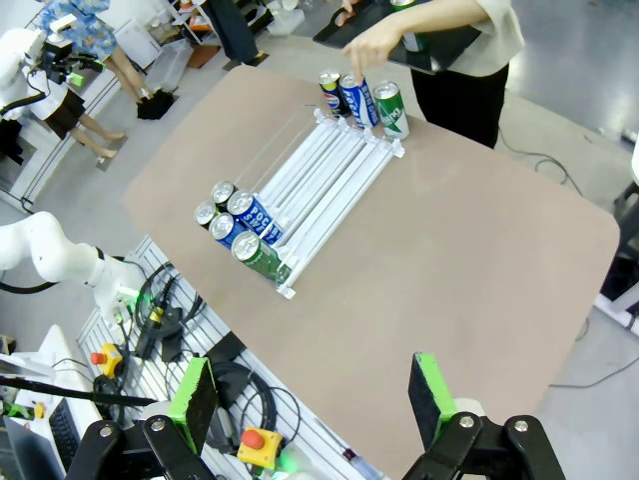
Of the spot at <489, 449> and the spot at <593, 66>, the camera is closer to the spot at <489, 449>.
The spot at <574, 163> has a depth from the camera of 1.44 meters.
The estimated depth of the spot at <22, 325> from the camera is 2.62 meters.
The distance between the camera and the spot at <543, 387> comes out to 0.47 meters.
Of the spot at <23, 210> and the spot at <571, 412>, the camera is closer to the spot at <571, 412>.
